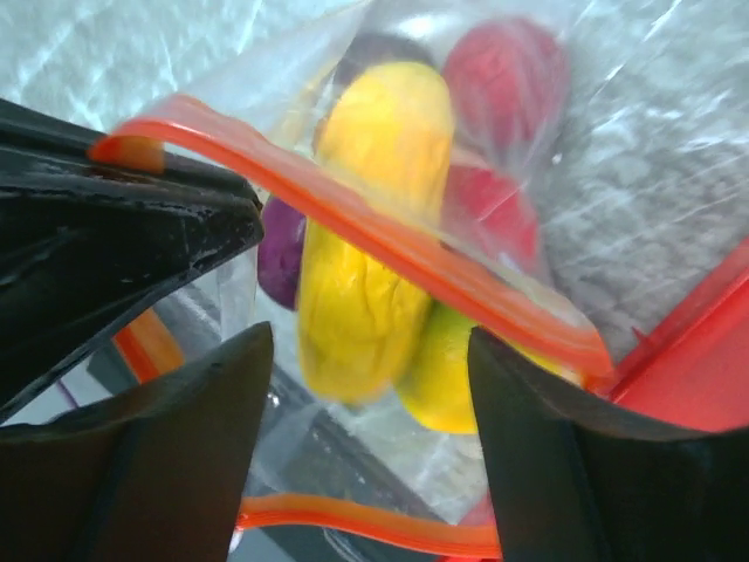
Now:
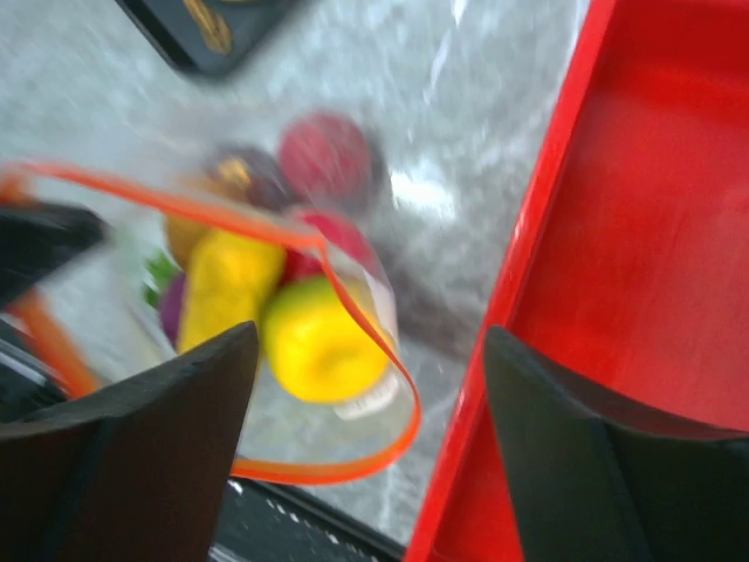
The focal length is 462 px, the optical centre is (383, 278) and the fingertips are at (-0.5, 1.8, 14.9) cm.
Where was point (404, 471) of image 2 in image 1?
[456, 446]
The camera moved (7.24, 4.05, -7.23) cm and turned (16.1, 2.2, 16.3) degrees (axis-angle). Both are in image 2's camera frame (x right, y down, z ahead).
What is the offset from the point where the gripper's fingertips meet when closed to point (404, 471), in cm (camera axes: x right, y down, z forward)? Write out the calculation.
Match in image 1: (456, 446)
Lens distortion: small
Corrected for the turn = (456, 446) rotated by (-16.1, -2.2, -16.3) degrees = (518, 579)
Parallax in x = 518 - 404 = 114 px
Pixels from centre = 518 - 383 = 135 px
Depth = (focal length × move right - pixels from centre × move ahead) / parallax = (462 × 7.24 - 135 × (-7.23)) / 114 = (3344.88 - (-976.05)) / 114 = 4320.93 / 114 = 37.9 cm
Right of the camera = (x - centre x) × depth / focal length = (404 - 383) × 37.9 / 462 = 1.7 cm
Down from the camera = (y - centre y) × depth / focal length = (471 - 278) × 37.9 / 462 = 15.8 cm
Offset = (right, down, depth) - fingertips = (1.7, 15.8, 37.9) - (-0.5, 1.8, 14.9) = (2.2, 14.0, 23.0) cm
Between the fingers? no
